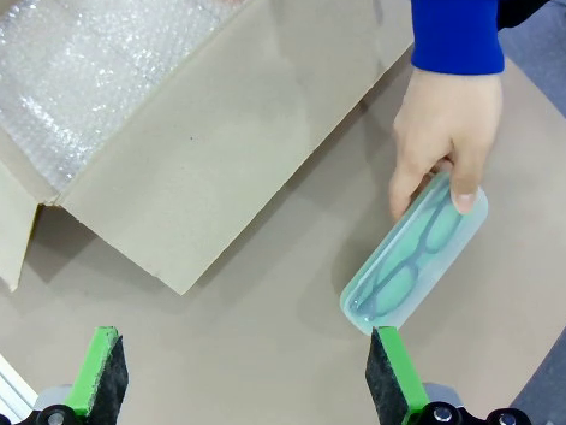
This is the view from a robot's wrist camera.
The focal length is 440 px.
Q: Estimate, in the real 3D scene, the distance from the spot at <537, 323> to the spot at <395, 421>.
A: It's about 379 mm.
Q: Checking: how far is the spot at <200, 400> from my camera right now?
A: It's 373 mm away.
Q: For this image, determine the depth of the spot at <343, 27>.
A: Looks like 348 mm.
